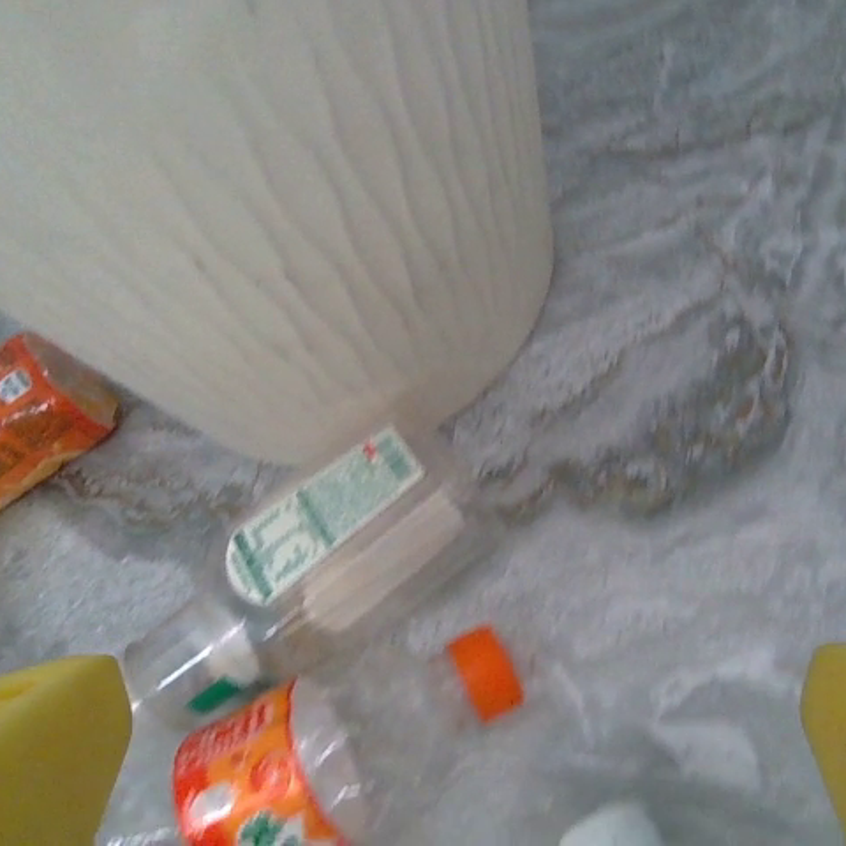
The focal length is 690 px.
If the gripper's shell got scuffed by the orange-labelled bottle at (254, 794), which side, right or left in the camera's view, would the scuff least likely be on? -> right
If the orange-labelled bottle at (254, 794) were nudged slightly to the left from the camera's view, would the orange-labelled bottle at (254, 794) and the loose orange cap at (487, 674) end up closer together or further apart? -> further apart
